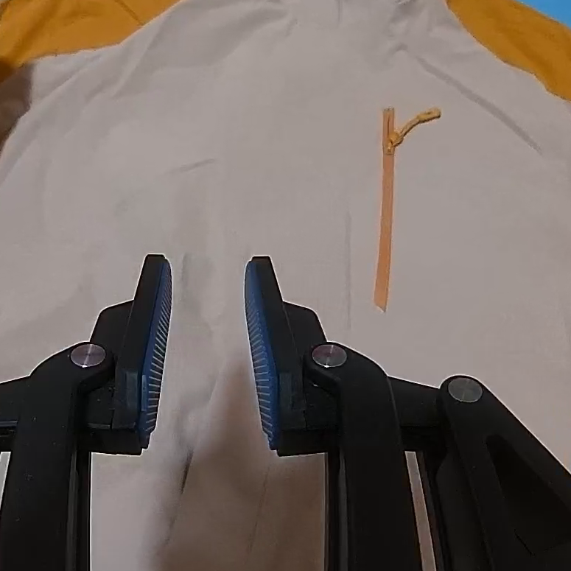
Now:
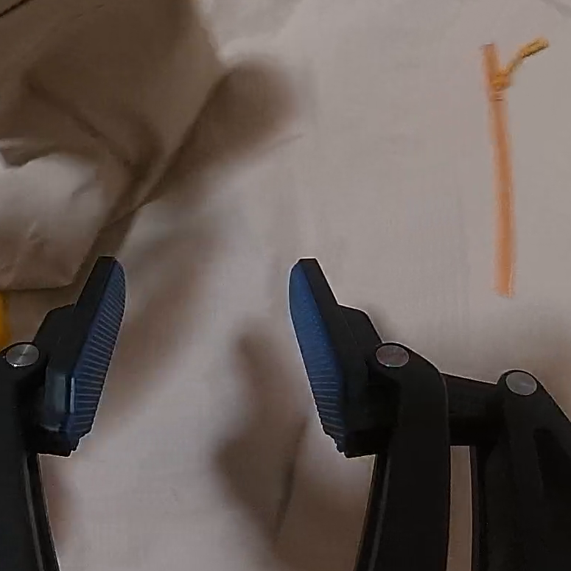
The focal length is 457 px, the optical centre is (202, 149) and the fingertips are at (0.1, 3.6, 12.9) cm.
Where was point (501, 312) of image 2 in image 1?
[378, 319]
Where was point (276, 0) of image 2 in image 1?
[212, 43]
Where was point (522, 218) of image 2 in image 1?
[399, 248]
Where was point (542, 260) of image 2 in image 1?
[414, 282]
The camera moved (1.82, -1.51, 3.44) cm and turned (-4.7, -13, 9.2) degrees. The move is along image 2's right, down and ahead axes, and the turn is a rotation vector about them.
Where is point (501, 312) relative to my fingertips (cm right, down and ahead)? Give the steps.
In image 1: (378, 319)
Lens distortion: too large to triangulate
Estimated depth ≈ 14.6 cm
Right of the camera ≈ 12.0 cm
Down from the camera ≈ 6.5 cm
From the fingertips = (right, down, depth) - fingertips = (12.0, 6.5, 14.6) - (0.1, 3.6, 12.9) = (11.9, 2.9, 1.7) cm
Between the fingers? no
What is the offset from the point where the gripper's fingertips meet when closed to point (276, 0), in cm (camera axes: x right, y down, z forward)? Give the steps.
In image 1: (212, 43)
Lens distortion: too large to triangulate
Estimated depth ≈ 28.6 cm
Right of the camera ≈ 4.8 cm
Down from the camera ≈ -9.8 cm
From the fingertips = (right, down, depth) - fingertips = (4.8, -9.8, 28.6) - (0.1, 3.6, 12.9) = (4.7, -13.4, 15.7) cm
Between the fingers? no
